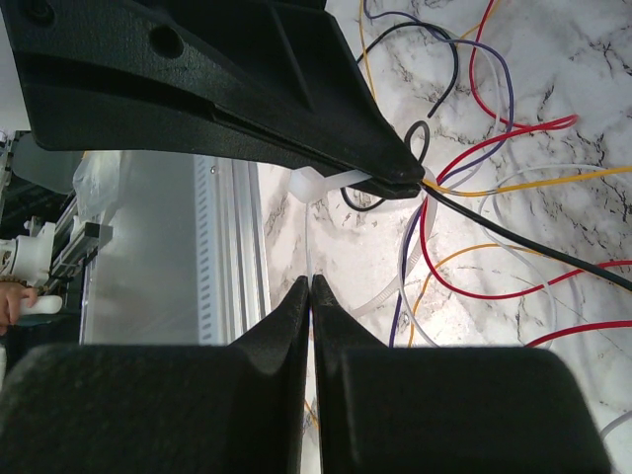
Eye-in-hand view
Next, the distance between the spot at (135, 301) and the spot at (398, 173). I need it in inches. 20.9 in
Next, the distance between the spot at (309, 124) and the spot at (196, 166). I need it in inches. 16.3 in
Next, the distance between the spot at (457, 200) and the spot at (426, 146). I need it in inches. 1.8 in
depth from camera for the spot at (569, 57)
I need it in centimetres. 20.3 cm
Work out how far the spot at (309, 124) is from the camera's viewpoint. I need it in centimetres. 10.9 cm
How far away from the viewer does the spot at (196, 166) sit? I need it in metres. 0.490 m
